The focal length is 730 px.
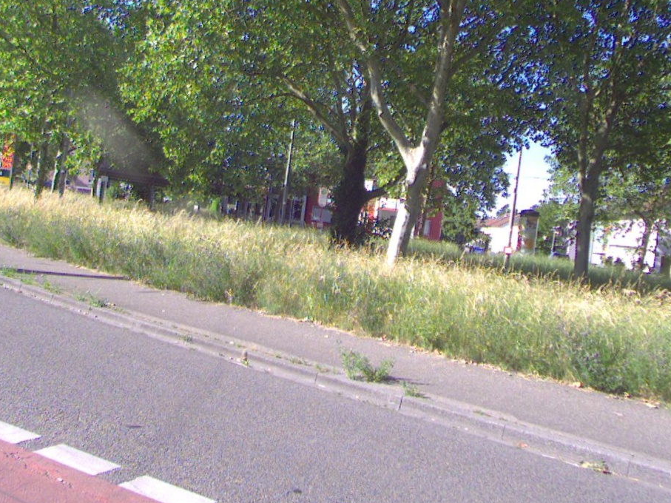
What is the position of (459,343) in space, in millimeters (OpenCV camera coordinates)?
(1521, 1108, 9359)

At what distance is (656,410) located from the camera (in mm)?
7866

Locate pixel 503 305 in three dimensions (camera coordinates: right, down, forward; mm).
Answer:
(2118, 654, 9545)

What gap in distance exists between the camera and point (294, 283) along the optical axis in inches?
455

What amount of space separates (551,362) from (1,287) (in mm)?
8343

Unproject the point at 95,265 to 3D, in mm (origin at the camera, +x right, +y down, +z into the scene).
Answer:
(-4719, 281, 13998)

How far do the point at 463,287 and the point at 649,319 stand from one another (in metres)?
2.29

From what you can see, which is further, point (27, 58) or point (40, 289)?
point (27, 58)

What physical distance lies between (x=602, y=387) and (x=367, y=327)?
304cm

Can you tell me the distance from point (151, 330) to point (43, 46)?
1873 cm

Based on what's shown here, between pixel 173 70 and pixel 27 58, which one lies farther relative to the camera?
pixel 27 58

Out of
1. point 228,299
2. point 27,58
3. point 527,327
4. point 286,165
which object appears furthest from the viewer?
point 286,165

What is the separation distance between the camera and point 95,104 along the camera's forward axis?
970 inches

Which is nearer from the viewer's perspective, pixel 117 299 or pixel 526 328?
pixel 526 328

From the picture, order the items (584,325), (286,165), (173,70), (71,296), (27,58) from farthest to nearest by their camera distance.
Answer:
1. (286,165)
2. (27,58)
3. (173,70)
4. (71,296)
5. (584,325)

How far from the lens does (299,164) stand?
56.1 meters

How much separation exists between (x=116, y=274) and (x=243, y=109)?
17408 mm

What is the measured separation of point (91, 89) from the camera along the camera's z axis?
2411 centimetres

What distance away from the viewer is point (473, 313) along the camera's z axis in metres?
9.96

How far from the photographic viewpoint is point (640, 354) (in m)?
7.96

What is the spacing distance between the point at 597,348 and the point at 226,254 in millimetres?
5837

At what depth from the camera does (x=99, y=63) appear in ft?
80.1

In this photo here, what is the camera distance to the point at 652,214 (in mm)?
50917
